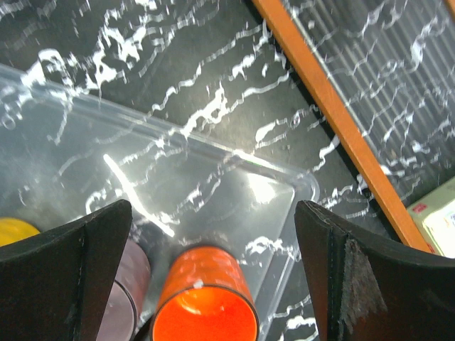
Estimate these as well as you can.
To group a napkin with the mauve cup at (125,298), which side of the photo, left or right, should it be placed on?
Left.
Hand placement for shoving the mauve cup at (125,298) toward the gripper: right or left side of it, from the camera's view?
Left.
